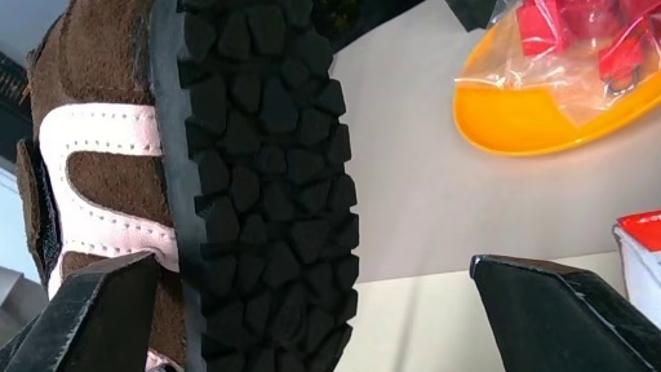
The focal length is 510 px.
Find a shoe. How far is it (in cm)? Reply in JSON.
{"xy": [190, 142], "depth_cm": 10.3}
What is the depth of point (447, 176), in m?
0.42
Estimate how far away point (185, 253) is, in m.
0.11
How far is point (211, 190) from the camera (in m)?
0.10
